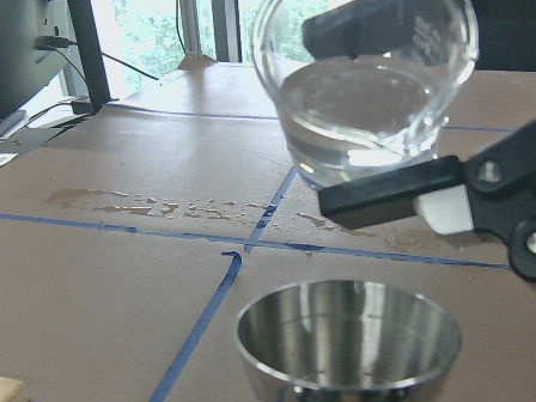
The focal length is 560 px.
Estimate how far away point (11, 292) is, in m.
0.504
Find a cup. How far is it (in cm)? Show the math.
Pixel: (361, 87)
Edges: (262, 85), (476, 31)
Size in the image = √((476 − 262)² + (85 − 31)²) = 221 px
Real size ≈ 5.2 cm
Distance = focal length × real size / size in the image = 560 × 5.2 / 221 = 13.2 cm
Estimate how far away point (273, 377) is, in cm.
16.9
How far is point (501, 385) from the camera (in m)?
0.390
